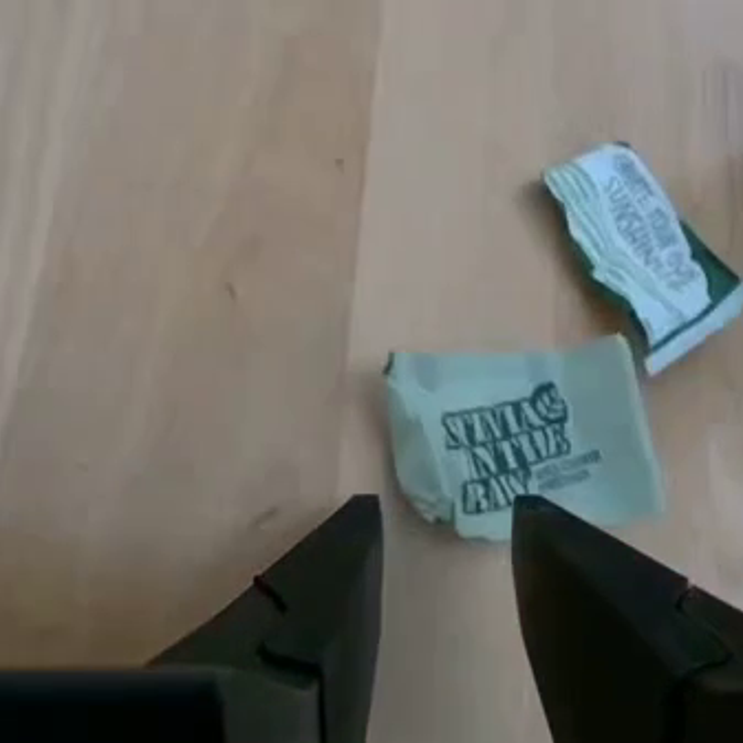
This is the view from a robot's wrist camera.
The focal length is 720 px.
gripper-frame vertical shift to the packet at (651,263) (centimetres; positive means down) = -2.8
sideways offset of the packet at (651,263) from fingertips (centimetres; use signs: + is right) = +5.3
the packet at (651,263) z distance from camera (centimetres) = 15.9
